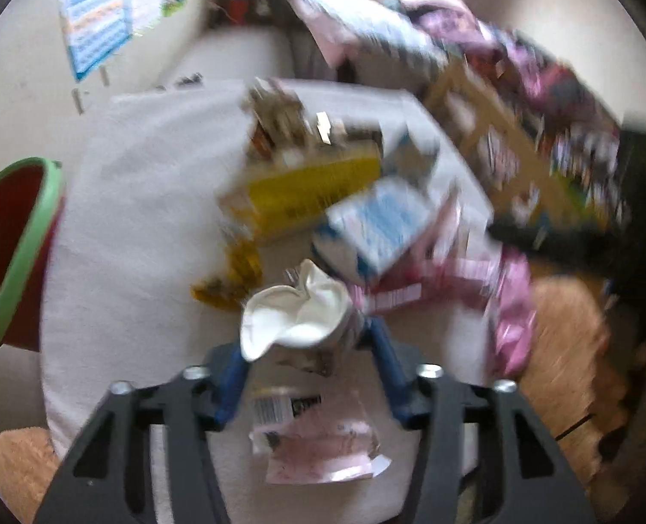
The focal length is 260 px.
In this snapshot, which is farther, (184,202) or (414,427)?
(184,202)

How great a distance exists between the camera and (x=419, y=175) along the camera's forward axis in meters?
0.27

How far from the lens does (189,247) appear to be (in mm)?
193

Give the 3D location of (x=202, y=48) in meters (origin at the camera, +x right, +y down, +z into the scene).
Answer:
(-0.813, -1.468, 1.215)

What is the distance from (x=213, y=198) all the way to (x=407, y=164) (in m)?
0.20

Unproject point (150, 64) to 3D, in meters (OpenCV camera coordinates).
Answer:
(-0.770, -0.889, 0.735)

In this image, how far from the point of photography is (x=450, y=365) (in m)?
0.20

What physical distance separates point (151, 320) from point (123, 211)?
0.361 feet

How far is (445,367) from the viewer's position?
20.2 centimetres

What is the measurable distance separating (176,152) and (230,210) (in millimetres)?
132

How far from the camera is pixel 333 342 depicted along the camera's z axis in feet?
0.34

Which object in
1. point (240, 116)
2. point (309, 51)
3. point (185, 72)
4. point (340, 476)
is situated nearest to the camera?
point (340, 476)

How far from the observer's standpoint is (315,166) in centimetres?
18.7

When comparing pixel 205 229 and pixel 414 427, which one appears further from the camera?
pixel 205 229

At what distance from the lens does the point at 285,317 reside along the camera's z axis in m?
0.10

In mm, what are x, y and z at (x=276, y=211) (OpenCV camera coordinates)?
(-33, -36, 186)

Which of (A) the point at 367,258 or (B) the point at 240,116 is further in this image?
(B) the point at 240,116

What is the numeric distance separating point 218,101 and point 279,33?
214.1cm

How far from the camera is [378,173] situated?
205 mm

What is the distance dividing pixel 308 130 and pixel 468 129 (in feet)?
1.65

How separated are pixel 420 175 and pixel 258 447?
0.30 m

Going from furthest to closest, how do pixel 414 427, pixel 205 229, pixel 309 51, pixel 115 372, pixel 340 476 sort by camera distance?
pixel 309 51, pixel 205 229, pixel 115 372, pixel 340 476, pixel 414 427

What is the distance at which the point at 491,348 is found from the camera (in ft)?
0.73
